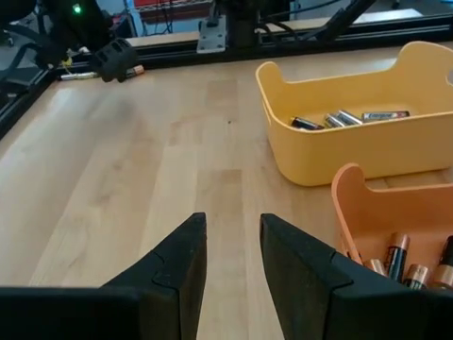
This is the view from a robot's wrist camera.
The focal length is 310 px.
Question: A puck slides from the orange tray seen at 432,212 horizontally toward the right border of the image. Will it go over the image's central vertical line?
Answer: no

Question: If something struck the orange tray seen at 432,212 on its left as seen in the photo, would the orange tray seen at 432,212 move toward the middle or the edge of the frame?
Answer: the edge

